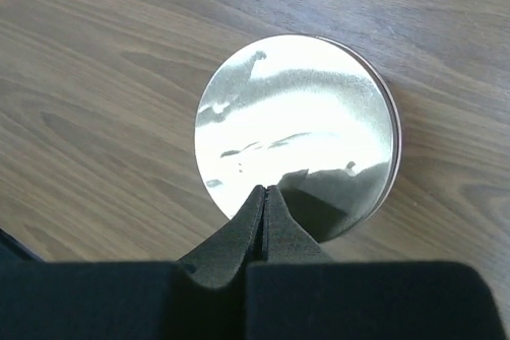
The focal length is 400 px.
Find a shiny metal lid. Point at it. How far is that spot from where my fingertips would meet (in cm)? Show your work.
Where the fingertips would meet: at (265, 195), depth ≈ 14.9 cm
Shiny metal lid: at (298, 115), depth ≈ 14.9 cm
Ahead = object depth − fingertip depth = 14.9 − 14.9 = 0.0 cm
Right of the fingertips ≈ 1.2 cm
Down from the fingertips ≈ -3.0 cm
Total distance = √(ahead² + right² + down²) = √(0.0² + 1.2² + (-3.0)²) = 3.2 cm
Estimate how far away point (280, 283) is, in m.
0.03
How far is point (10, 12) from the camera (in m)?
0.31
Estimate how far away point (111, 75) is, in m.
0.27
